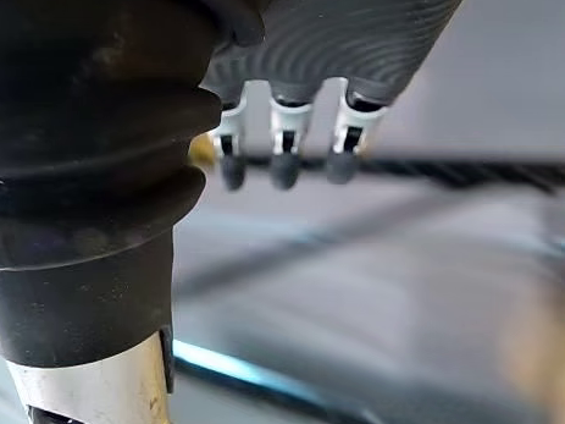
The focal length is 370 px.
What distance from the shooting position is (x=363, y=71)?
4.48 inches

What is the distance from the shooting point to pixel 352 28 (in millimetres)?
95

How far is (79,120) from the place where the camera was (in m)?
0.044

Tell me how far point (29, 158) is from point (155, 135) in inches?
0.75

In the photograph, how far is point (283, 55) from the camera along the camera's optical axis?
10.8 cm

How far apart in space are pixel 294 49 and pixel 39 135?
8.0 cm

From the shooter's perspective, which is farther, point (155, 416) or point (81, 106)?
point (155, 416)

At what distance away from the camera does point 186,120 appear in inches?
2.51

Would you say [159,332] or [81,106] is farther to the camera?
[159,332]

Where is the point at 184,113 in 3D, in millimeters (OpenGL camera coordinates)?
(-17, 17, -64)

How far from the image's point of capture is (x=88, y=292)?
55 millimetres

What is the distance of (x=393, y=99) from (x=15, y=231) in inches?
5.04

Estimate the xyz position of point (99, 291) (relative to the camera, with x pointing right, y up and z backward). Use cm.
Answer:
(-2.9, -1.3, -5.5)

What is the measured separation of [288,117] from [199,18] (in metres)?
0.099

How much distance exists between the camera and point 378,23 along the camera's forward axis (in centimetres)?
9.3

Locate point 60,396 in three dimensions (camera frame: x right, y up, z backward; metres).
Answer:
(-0.039, -0.032, -0.059)

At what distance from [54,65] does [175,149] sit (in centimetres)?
2.0

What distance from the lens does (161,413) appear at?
0.235 feet

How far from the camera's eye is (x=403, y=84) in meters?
0.127

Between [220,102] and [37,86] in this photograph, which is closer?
[37,86]

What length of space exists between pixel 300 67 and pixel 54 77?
0.267 feet
